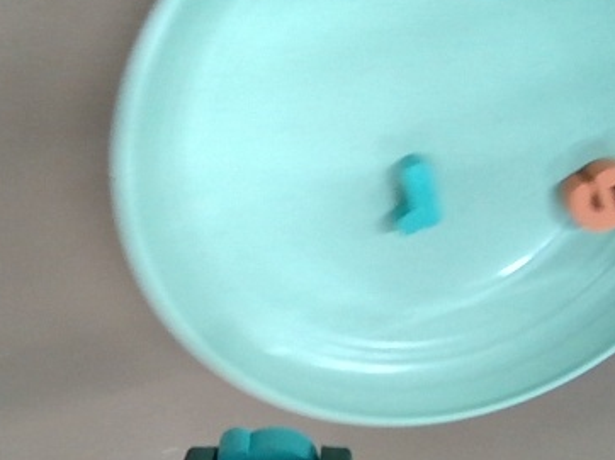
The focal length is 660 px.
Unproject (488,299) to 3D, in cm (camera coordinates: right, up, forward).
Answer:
(6.9, -2.7, 24.9)

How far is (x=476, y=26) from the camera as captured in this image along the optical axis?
0.197 m

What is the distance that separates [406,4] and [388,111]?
0.033 meters

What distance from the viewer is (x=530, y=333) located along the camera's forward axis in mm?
251

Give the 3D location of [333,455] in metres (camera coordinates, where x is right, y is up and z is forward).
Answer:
(0.006, -0.052, 0.149)

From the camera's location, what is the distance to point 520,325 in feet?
0.825

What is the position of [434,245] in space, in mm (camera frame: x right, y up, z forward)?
(46, -6, 236)

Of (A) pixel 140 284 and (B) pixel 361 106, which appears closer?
(B) pixel 361 106

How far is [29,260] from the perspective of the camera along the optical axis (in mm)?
229

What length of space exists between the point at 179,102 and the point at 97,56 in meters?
0.029

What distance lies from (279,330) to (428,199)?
72 millimetres

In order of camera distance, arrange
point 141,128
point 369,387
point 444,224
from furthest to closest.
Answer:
1. point 369,387
2. point 444,224
3. point 141,128

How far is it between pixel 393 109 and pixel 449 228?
0.165 feet

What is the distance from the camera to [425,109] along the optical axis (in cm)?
20.9

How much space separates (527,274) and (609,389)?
0.085 metres

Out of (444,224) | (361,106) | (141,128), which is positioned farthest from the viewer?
(444,224)

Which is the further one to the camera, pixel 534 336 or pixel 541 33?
pixel 534 336

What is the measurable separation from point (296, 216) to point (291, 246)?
12 mm

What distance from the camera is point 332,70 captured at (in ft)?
0.654

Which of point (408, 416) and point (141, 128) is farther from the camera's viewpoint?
point (408, 416)

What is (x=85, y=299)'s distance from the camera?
0.784 feet

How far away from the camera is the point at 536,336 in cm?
25.1

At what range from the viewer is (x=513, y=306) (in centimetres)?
25.0
